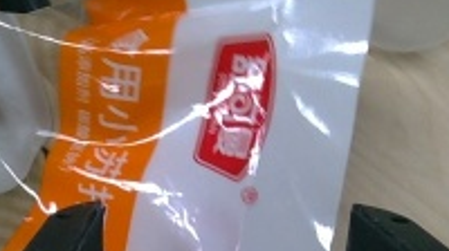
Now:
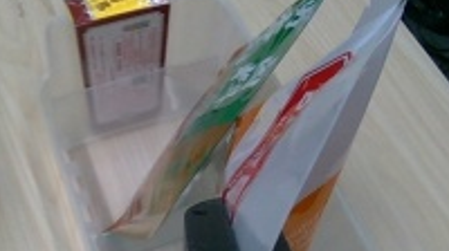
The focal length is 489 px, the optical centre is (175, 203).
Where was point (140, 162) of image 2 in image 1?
out of view
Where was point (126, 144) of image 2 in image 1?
out of view
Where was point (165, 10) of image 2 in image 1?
out of view
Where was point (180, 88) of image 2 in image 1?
out of view
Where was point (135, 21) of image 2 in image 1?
out of view
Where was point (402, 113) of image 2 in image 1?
out of view
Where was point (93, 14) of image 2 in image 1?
out of view
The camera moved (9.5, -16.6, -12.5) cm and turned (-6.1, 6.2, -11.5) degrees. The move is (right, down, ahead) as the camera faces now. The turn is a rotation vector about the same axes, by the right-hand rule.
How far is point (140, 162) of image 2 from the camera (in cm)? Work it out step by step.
Same point in image 1: out of view, so can't triangulate
Estimated depth ≈ 38.2 cm
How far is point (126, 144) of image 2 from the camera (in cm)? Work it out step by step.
Same point in image 1: out of view, so can't triangulate
Estimated depth ≈ 38.8 cm
